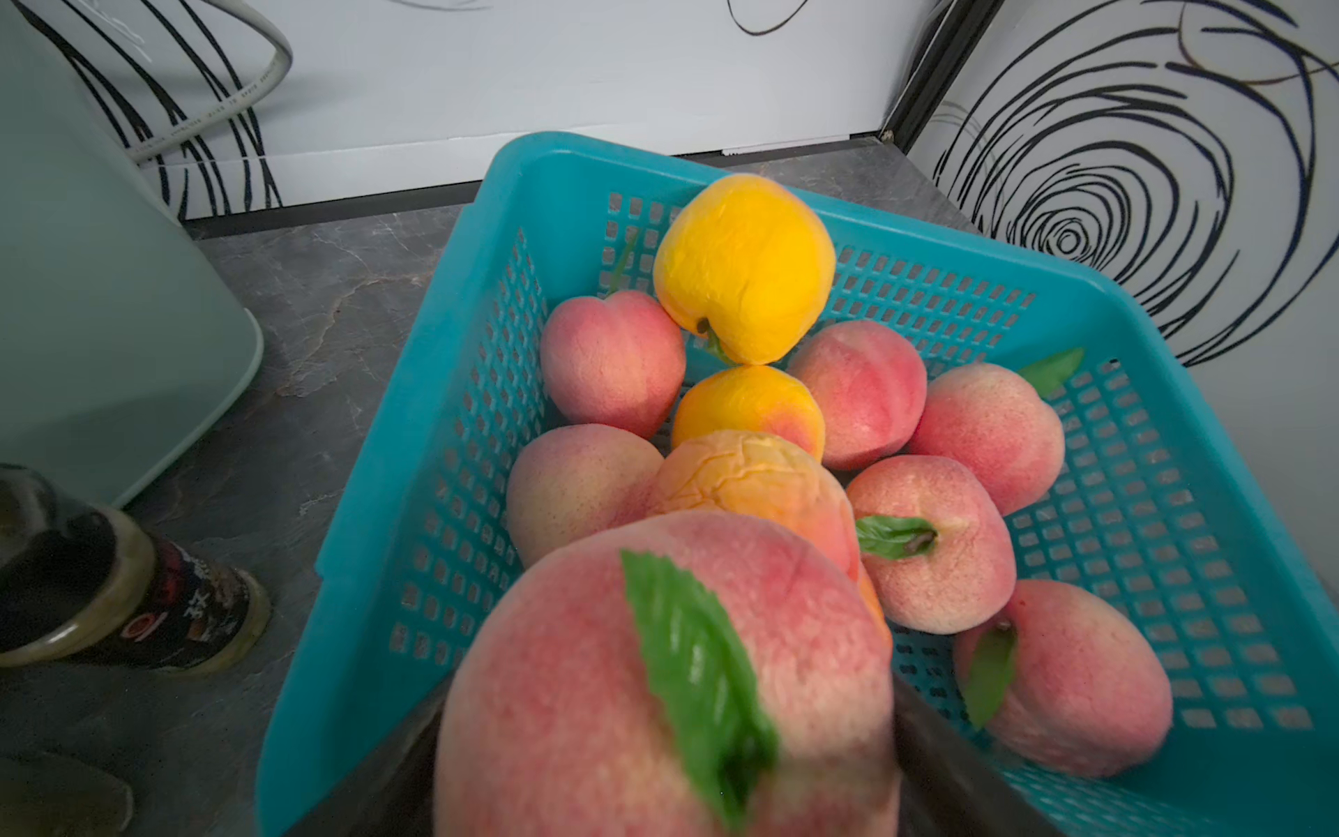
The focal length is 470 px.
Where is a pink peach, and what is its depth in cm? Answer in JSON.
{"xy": [858, 364], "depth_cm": 23.9}
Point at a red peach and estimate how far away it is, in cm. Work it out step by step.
Pixel: (611, 344)
Endpoints: (540, 343), (684, 373)
Size in pixels = √((684 − 540)² + (373 − 343)²) = 147 px
Actual size ≈ 7.0 cm
Distance from the camera = focal length × actual size ÷ size in pixels = 470 × 7.0 ÷ 147 = 22.4 cm
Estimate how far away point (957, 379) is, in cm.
26.0
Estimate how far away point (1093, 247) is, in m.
0.452
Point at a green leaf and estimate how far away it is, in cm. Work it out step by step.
Pixel: (699, 669)
Endpoints: (658, 698), (749, 660)
Size in pixels = √((749 − 658)² + (698 − 660)²) = 99 px
Actual size ≈ 1.4 cm
Distance from the camera = focal length × actual size ÷ size in pixels = 470 × 1.4 ÷ 99 = 6.6 cm
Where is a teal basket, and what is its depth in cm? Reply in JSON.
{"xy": [1155, 527], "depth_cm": 22.6}
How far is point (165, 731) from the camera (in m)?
0.174
